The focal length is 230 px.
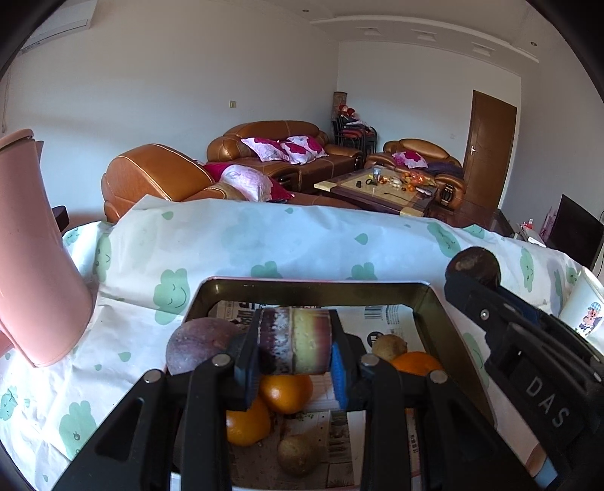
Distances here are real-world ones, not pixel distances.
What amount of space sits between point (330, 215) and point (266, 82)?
320.4cm

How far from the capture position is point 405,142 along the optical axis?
320.5 cm

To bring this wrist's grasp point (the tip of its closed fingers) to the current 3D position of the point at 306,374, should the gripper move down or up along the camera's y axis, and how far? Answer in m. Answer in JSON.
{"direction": "down", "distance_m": 0.018}

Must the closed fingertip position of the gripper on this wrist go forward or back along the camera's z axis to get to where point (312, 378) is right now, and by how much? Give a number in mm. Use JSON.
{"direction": "forward", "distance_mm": 28}

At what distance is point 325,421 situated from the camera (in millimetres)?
129

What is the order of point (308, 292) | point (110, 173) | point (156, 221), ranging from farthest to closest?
point (110, 173) → point (156, 221) → point (308, 292)

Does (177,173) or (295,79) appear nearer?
(177,173)

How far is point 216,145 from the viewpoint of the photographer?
2174mm

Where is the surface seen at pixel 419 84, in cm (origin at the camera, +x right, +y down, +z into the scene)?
(220.0, -307.3, 275.9)

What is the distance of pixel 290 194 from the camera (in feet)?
4.863

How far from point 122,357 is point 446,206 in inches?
138.73

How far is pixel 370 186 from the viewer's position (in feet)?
5.438

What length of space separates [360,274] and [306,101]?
153.00 inches

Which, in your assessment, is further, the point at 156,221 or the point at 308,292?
the point at 156,221

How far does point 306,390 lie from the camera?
0.419ft

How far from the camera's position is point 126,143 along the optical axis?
1495 millimetres

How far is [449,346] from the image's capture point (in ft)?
0.466

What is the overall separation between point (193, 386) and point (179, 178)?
1.073m

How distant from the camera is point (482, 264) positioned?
0.106m

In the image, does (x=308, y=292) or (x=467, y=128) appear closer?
(x=308, y=292)

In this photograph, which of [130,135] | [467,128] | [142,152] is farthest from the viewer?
[467,128]

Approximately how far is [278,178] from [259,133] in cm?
90.5

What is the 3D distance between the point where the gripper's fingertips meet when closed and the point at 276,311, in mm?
30

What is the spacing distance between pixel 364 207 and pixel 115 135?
86.15 inches

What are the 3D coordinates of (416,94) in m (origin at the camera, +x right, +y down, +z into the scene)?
(2.147, -2.909, 2.900)

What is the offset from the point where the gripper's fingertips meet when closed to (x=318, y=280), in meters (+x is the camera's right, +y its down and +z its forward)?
(0.018, -0.017, 0.055)

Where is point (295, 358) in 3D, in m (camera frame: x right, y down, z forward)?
(0.000, 0.042, 0.092)
